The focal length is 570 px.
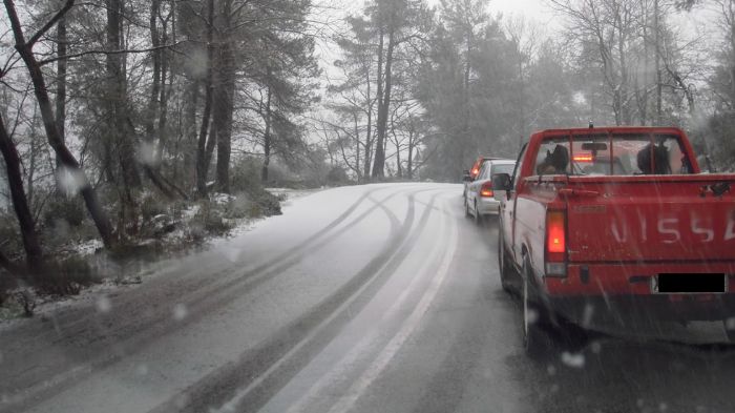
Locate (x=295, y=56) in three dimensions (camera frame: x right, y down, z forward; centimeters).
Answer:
(-234, -488, 1848)

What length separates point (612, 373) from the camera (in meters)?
4.10

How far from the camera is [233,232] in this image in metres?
11.8

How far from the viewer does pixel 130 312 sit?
611 cm

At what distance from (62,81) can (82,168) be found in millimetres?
1543

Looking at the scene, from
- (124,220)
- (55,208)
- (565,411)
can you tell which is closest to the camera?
(565,411)

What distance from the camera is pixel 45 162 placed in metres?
11.5

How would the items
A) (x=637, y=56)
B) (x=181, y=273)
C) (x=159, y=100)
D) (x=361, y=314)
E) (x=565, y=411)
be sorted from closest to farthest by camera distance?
(x=565, y=411)
(x=361, y=314)
(x=181, y=273)
(x=159, y=100)
(x=637, y=56)

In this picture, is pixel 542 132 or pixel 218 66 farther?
pixel 218 66

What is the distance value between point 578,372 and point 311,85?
33.3m

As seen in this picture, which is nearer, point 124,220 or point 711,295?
point 711,295

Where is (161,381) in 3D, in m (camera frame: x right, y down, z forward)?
(-1.51, 1.28, 4.16)

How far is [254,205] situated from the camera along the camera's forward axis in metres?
14.6

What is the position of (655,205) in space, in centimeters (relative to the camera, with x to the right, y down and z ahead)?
(189, -1, 372)

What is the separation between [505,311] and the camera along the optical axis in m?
6.01

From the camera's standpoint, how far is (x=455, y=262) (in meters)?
8.80

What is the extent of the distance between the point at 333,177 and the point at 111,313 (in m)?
28.6

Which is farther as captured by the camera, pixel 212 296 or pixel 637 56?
pixel 637 56

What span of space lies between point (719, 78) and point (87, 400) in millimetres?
28694

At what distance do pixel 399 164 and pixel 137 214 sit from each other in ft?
139

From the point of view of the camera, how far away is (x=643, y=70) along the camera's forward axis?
32.2m

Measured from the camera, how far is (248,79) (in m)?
18.8

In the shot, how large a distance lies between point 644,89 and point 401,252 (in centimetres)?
2015
